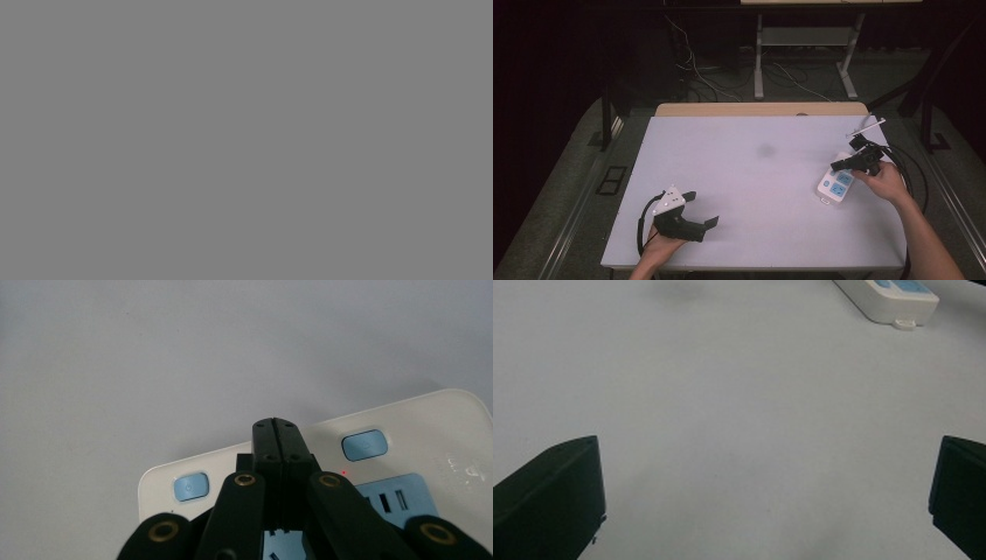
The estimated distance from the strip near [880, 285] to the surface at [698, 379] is twenty-three centimetres.
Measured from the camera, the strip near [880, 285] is thirty-five centimetres away.
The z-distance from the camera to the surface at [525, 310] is twenty-seven centimetres.
